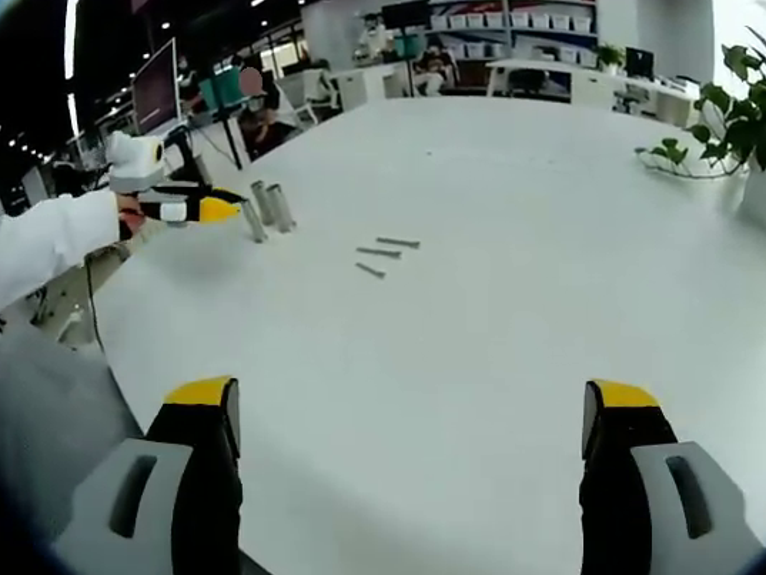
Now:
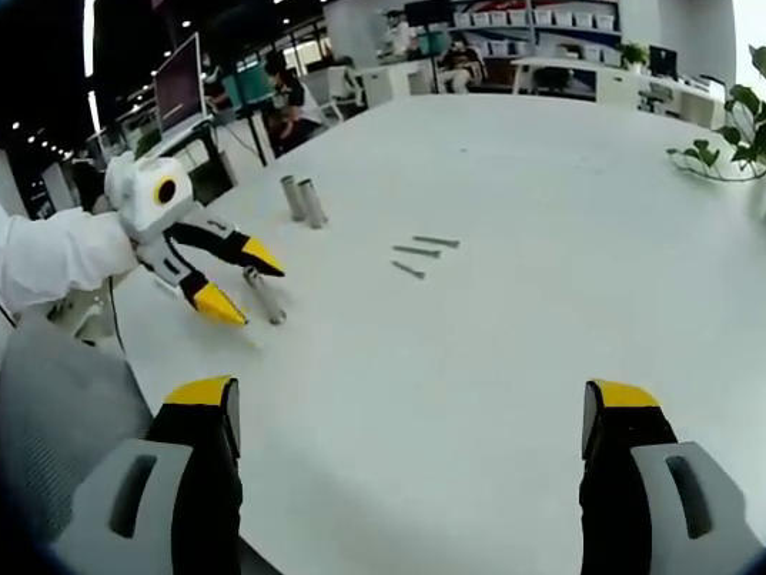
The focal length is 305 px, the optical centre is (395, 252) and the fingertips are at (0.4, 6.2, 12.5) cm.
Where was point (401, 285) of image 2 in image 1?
[366, 287]
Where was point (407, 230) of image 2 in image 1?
[372, 232]
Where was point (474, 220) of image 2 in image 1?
[443, 222]
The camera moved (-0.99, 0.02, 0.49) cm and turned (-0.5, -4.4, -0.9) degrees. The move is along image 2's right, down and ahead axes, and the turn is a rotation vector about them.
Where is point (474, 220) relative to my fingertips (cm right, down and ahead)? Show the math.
Match in image 1: (443, 222)
Lens distortion: small
With the camera's turn undone = (443, 222) rotated by (0.5, 4.4, 0.9) degrees = (468, 220)
Shift in x = 468 - 474 = -6 px, too small to triangulate
Estimated depth ≈ 34.2 cm
Right of the camera ≈ 9.1 cm
Down from the camera ≈ -3.7 cm
From the fingertips = (right, down, depth) - fingertips = (9.1, -3.7, 34.2) - (0.4, 6.2, 12.5) = (8.7, -9.9, 21.7) cm
Between the fingers? no
